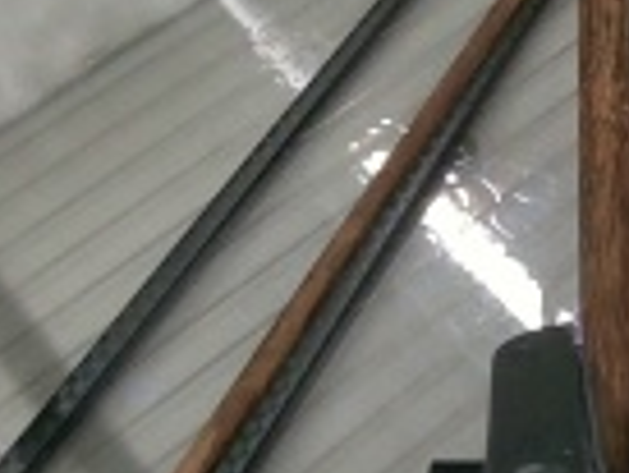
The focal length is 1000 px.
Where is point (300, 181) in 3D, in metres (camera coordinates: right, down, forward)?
(-0.002, -0.012, 0.225)

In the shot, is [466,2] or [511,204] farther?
[466,2]

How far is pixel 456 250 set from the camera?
0.211 meters

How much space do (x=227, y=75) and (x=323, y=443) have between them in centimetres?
9.1

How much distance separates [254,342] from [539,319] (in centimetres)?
5.9

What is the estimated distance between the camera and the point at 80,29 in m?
0.238

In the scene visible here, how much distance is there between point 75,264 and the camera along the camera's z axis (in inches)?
8.89

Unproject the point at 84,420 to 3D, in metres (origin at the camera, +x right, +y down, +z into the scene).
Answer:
(-0.045, 0.037, 0.209)

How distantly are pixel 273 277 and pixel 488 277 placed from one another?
1.79 inches

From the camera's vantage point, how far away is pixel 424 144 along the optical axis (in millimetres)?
221

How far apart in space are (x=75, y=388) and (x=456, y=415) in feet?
0.252

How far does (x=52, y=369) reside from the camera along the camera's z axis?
216mm

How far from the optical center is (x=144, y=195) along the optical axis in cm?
23.0

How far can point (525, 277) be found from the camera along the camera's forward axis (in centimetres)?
20.5

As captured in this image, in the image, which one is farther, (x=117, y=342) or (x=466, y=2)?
(x=466, y=2)

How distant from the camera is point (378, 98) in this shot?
0.231 metres
